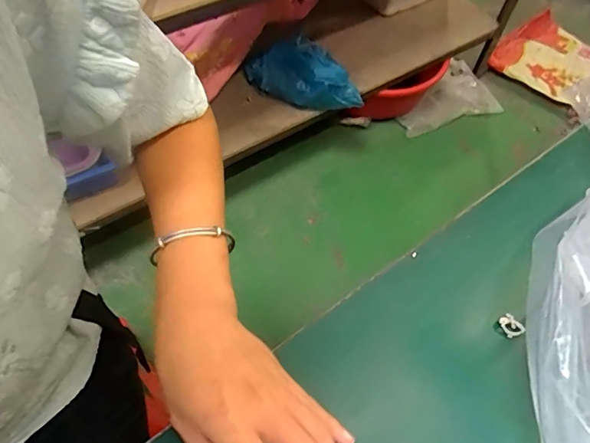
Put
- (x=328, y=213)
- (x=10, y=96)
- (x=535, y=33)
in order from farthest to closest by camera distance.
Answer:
(x=535, y=33), (x=328, y=213), (x=10, y=96)

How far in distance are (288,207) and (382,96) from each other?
0.412 meters

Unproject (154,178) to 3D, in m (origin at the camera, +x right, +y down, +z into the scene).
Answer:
(-0.111, -0.034, 0.356)

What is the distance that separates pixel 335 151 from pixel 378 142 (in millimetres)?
139

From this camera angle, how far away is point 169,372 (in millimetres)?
263

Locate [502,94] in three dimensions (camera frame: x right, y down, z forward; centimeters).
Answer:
(68.7, -42.0, 149.6)

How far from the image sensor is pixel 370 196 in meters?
1.234

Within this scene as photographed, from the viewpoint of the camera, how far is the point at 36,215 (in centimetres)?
26.3

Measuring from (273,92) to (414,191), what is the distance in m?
0.466

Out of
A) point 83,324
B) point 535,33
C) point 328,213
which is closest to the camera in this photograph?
point 83,324

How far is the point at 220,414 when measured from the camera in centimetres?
24.3

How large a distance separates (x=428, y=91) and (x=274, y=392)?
4.460 ft

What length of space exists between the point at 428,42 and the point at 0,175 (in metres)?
1.278

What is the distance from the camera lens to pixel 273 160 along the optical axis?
1335mm

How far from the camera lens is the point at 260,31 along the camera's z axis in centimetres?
118.7

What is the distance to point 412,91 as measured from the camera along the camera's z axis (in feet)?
4.238

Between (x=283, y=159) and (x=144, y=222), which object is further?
(x=283, y=159)

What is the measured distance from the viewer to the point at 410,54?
126.7 centimetres

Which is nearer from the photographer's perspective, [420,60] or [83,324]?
[83,324]

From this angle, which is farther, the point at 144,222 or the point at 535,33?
the point at 535,33

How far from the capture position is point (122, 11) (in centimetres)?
23.8

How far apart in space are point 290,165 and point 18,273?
1100 mm

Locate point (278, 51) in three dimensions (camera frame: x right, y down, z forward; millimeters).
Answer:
(-41, -419, 1115)
